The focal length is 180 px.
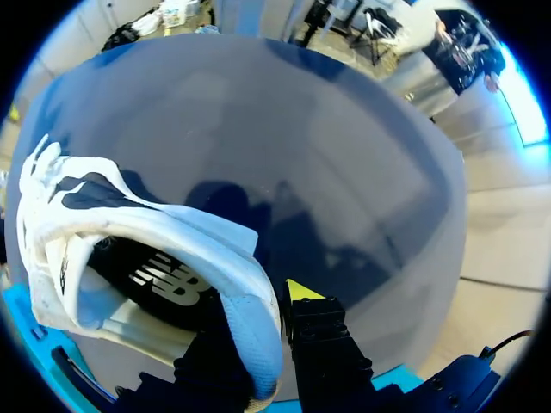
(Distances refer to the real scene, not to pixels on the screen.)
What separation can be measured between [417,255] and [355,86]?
328mm

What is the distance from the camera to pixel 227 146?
19.6 centimetres

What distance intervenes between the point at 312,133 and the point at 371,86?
19.9 centimetres

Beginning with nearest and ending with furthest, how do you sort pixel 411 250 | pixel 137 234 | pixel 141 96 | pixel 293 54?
pixel 137 234
pixel 141 96
pixel 293 54
pixel 411 250

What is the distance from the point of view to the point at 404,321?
0.810 ft

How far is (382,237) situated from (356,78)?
0.937 ft

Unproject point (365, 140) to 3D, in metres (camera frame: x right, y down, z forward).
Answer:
(0.138, -0.106, 0.236)

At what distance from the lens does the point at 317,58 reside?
231 millimetres

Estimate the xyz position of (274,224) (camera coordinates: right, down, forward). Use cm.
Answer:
(0.0, 1.5, 20.3)

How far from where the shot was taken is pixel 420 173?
264mm

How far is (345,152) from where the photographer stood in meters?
0.227

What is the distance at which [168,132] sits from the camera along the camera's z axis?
18.2 centimetres

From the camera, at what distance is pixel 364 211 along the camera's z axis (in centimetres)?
22.8

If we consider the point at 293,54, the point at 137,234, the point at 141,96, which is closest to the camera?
the point at 137,234

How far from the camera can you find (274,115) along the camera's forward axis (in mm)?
209

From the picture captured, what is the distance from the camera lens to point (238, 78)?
0.202m

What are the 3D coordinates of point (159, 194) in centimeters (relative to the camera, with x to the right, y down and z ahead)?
(-13.0, -1.9, 17.8)

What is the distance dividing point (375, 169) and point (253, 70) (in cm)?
23.4

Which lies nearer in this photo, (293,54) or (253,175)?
(253,175)

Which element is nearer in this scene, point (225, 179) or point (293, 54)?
point (225, 179)

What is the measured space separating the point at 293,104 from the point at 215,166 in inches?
5.23

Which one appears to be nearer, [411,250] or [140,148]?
[140,148]

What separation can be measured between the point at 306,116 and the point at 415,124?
28.0cm
